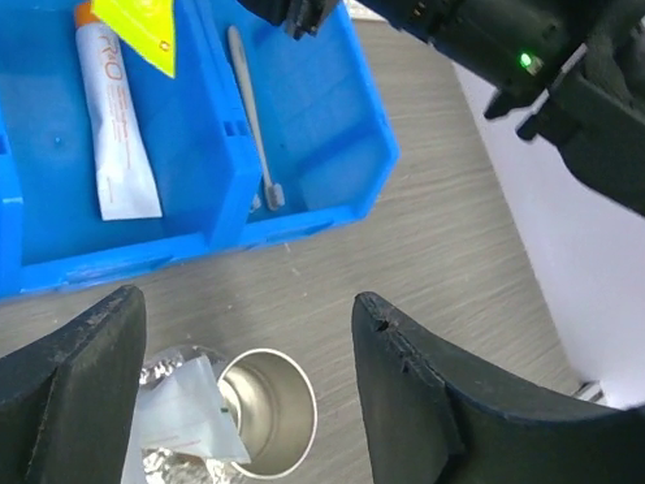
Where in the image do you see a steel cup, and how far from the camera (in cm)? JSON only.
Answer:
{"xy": [271, 410], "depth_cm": 39.6}

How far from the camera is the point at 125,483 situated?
0.719ft

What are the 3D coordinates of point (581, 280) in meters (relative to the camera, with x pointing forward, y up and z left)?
(0.744, -0.048, -0.322)

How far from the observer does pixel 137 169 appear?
406mm

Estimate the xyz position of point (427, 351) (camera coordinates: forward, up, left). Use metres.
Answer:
(0.102, -0.019, -0.018)

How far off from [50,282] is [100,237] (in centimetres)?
8.7

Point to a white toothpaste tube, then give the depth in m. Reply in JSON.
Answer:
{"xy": [113, 132], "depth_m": 0.395}

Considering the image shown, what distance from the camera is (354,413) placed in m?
0.499

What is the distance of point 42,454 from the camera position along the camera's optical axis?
0.245 feet

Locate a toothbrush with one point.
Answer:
(251, 117)

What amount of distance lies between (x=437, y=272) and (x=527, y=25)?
0.397 meters

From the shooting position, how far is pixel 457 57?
281mm

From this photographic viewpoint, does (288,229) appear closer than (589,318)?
Yes

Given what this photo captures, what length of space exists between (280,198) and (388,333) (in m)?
0.388

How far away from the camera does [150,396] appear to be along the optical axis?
0.270 m

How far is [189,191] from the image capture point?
0.393 metres

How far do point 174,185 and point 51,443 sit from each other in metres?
0.344

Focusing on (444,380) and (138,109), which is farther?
(138,109)

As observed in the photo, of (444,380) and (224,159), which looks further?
(224,159)

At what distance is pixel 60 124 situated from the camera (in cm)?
39.5
